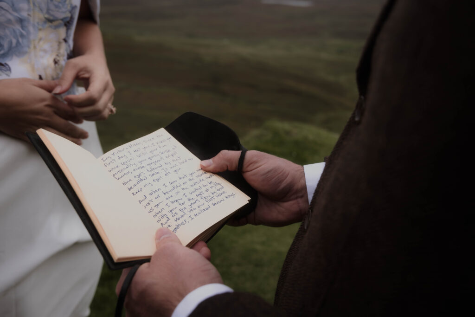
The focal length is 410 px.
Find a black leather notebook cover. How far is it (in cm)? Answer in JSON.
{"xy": [186, 135], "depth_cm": 51.3}
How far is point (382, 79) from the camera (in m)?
0.30
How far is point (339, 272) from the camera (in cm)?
32.8
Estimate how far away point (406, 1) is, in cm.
28.5
